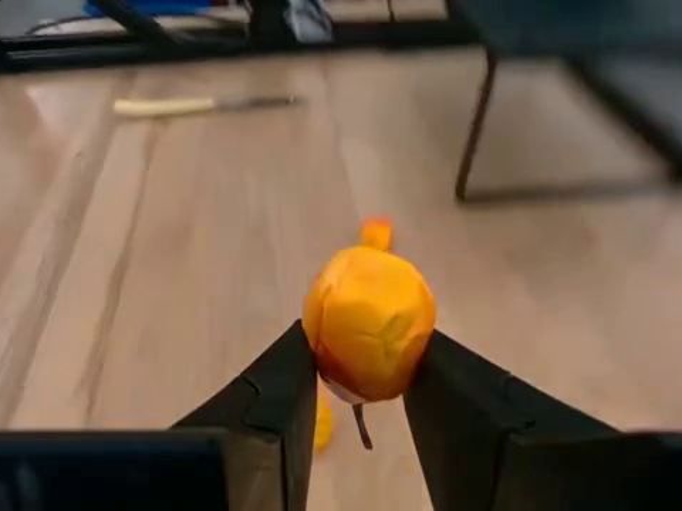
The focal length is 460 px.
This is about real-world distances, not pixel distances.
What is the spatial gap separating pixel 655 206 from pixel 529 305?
175 millimetres

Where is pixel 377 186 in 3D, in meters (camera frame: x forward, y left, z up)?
(0.418, -0.032, 0.062)

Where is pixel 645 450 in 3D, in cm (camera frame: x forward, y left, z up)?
(3.7, -2.4, -1.5)

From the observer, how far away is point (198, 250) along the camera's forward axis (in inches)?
14.07

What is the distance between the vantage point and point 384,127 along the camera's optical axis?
48.7 centimetres

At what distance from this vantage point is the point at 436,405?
8.0 cm

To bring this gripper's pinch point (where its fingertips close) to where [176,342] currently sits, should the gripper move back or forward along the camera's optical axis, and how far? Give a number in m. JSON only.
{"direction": "forward", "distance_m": 0.189}

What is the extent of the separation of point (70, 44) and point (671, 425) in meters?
0.736

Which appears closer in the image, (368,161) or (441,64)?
(368,161)

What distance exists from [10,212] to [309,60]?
0.391 metres

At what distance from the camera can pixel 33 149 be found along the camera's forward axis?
1.468 feet

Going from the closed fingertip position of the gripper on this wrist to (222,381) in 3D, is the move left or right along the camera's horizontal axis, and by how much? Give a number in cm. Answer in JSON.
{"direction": "left", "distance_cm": 7.8}

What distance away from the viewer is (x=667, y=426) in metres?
0.273

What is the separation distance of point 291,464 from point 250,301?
26.8 cm

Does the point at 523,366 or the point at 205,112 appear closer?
the point at 523,366

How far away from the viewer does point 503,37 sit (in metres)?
0.314

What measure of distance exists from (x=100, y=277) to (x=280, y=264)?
137 millimetres

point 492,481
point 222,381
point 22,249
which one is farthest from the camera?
point 22,249

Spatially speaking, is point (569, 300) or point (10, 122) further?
point (10, 122)

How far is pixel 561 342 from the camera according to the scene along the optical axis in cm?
31.0

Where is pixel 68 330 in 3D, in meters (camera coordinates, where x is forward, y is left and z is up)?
(0.302, 0.188, -0.051)

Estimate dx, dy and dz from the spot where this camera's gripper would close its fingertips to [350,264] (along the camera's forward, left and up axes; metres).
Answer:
(-0.017, 0.001, 0.017)

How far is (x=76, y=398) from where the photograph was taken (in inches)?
10.59

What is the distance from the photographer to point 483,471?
0.064 m

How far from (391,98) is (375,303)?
1.591 ft

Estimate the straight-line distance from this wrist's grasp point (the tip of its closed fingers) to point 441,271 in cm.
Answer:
25.1

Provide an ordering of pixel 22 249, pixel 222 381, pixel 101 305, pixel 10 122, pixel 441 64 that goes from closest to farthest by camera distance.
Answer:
pixel 222 381 → pixel 101 305 → pixel 22 249 → pixel 10 122 → pixel 441 64
